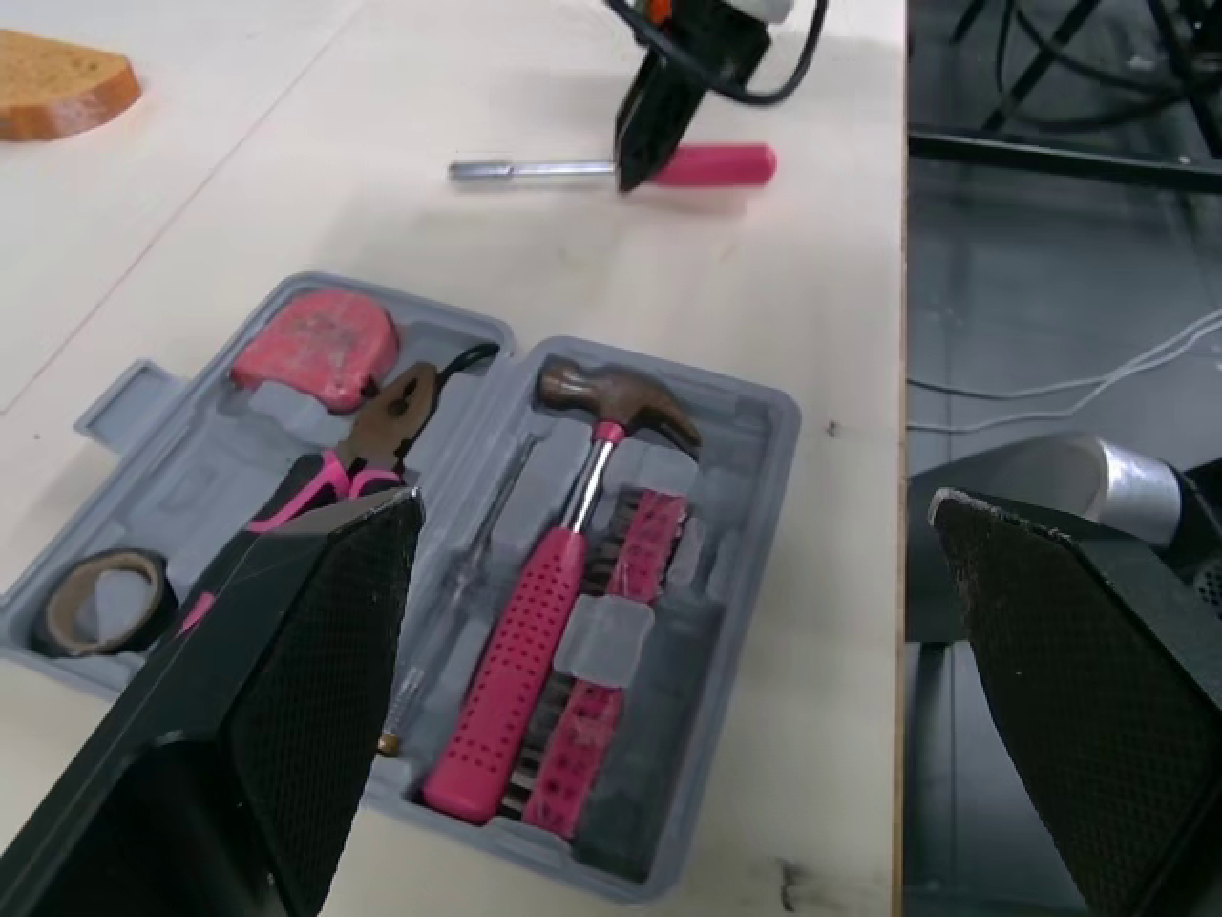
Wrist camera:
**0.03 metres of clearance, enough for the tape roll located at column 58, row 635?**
No.

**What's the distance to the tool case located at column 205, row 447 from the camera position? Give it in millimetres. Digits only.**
302

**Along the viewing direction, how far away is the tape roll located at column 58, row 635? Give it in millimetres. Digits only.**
256

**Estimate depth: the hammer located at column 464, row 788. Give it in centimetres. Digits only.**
22.5

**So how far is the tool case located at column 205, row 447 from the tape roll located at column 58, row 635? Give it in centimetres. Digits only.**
8.4

